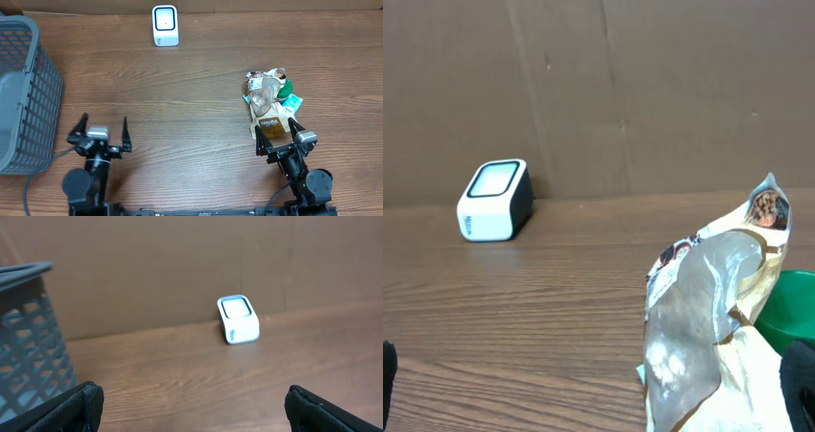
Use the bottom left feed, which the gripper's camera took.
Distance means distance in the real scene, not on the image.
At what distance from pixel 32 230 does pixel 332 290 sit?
0.905 meters

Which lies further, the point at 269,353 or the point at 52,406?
the point at 269,353

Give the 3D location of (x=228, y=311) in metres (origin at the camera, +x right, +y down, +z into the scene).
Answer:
(0.099, -0.035, 0.528)

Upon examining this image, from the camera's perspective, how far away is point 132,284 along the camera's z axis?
59.9cm

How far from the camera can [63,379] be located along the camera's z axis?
32.0 centimetres

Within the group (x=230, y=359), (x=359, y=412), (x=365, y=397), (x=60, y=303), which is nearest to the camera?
(x=359, y=412)

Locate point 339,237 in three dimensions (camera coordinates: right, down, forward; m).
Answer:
(0.422, -0.249, 0.551)

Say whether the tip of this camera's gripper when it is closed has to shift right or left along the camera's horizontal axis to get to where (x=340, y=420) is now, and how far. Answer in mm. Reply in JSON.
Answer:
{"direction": "right", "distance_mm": 49}

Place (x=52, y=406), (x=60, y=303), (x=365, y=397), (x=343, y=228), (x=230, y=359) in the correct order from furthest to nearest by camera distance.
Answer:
(x=60, y=303) → (x=343, y=228) → (x=230, y=359) → (x=365, y=397) → (x=52, y=406)

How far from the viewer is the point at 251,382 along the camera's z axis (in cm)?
39.9

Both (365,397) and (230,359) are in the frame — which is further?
(230,359)

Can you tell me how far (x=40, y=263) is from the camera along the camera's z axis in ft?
0.897

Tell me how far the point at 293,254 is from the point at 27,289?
0.622 metres

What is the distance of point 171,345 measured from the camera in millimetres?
553

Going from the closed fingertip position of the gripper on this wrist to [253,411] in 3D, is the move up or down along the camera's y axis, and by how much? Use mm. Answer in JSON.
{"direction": "down", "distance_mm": 118}

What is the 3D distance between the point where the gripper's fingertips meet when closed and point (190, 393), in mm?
317

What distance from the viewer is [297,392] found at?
0.086m

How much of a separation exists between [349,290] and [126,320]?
74.8 centimetres

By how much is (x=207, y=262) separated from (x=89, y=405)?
54.0cm

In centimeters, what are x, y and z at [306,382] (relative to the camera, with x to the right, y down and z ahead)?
(22.5, 11.2, 38.0)

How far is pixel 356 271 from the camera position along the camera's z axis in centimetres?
60.2

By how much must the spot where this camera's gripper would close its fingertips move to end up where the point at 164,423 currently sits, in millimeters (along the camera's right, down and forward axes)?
(-49, 141, 248)

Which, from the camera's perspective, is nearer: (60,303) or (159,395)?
(159,395)

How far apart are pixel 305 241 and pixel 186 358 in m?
0.471

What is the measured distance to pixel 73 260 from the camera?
0.559 metres

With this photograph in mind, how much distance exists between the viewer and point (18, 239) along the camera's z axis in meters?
0.527

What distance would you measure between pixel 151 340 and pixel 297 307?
1.622 feet
